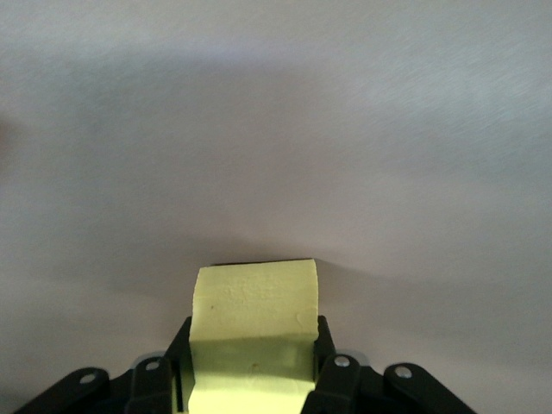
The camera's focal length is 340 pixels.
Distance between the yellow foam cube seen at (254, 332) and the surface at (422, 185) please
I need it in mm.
106 mm

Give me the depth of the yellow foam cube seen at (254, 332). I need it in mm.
143 mm

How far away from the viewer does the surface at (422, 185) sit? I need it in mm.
164 mm

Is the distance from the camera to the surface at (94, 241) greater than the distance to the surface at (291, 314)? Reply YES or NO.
YES

